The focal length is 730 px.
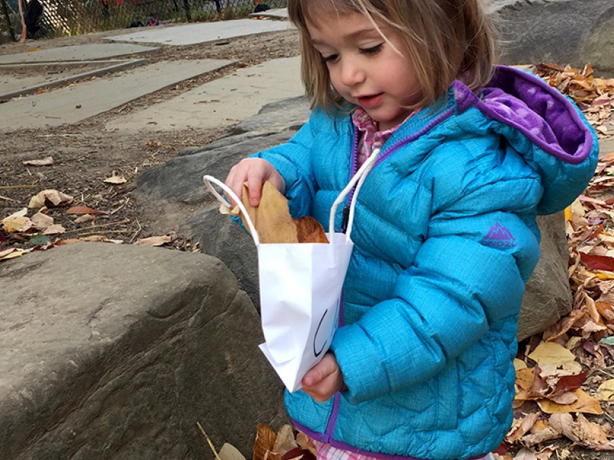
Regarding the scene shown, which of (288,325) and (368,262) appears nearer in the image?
(288,325)

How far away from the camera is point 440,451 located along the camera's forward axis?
1.29 metres

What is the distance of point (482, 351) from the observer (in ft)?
4.26

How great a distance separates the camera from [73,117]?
4362 millimetres

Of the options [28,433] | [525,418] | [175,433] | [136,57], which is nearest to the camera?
[28,433]

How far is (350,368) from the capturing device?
1.12m

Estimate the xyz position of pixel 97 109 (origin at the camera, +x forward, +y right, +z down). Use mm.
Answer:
(4522, -1292, -744)

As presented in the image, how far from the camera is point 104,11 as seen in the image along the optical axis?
13867mm

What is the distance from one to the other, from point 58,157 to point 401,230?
2548 millimetres

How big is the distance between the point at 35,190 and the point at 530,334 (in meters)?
1.99

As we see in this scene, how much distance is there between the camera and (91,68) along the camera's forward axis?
6410 mm

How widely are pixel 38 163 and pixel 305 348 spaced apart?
2621 mm

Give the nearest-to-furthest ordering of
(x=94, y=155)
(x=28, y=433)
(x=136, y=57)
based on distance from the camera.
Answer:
(x=28, y=433)
(x=94, y=155)
(x=136, y=57)

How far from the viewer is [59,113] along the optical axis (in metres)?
4.55

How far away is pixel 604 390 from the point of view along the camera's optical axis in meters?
2.33

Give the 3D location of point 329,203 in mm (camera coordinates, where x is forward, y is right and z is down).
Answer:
(1487, 46, -54)

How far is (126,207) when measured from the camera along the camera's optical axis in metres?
2.78

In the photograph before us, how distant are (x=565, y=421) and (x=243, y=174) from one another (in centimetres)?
136

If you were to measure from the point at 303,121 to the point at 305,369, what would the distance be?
2.28 m

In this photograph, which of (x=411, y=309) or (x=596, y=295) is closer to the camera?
(x=411, y=309)

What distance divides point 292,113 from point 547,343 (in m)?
1.62

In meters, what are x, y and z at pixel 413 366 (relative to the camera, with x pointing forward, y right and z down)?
(1.12, 0.16, 0.21)

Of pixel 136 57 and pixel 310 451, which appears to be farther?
pixel 136 57
